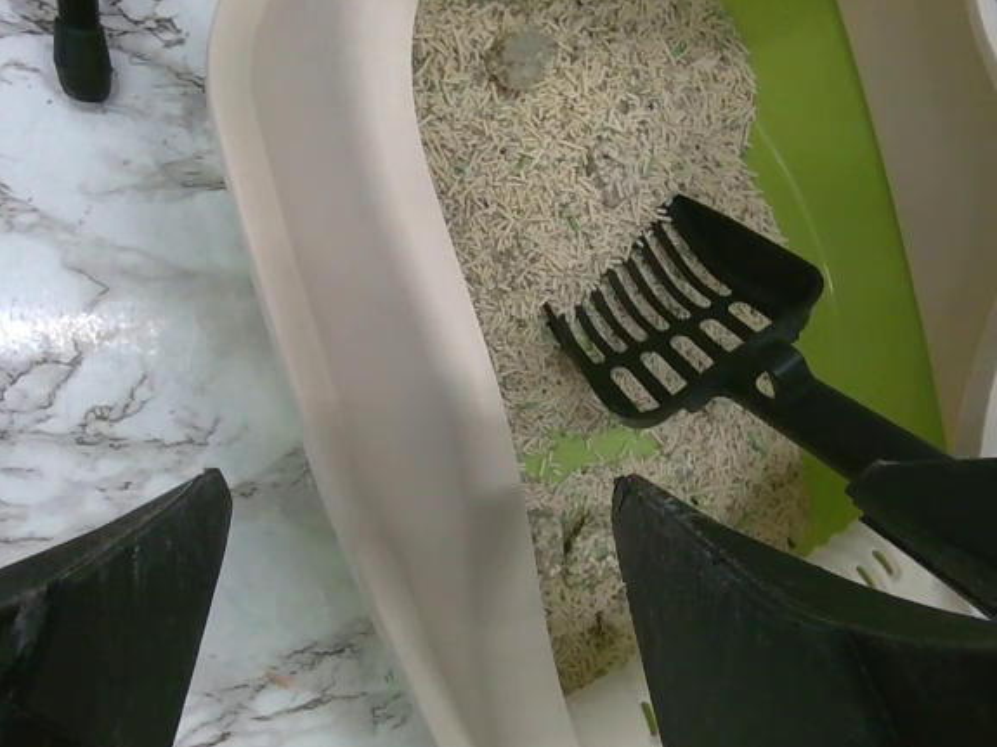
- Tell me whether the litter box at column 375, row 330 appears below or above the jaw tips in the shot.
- In the shot, the litter box at column 375, row 330 is above the jaw tips.
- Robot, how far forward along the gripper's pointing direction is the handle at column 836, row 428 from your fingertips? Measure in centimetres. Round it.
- About 5 centimetres.
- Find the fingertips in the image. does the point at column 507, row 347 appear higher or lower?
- The point at column 507, row 347 is higher in the image.
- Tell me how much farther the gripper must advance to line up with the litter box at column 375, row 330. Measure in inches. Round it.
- 2 inches ahead.
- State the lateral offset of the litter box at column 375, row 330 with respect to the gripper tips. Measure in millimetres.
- From here, 12 millimetres left.
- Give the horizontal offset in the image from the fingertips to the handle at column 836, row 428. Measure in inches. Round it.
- For the handle at column 836, row 428: 5 inches right.
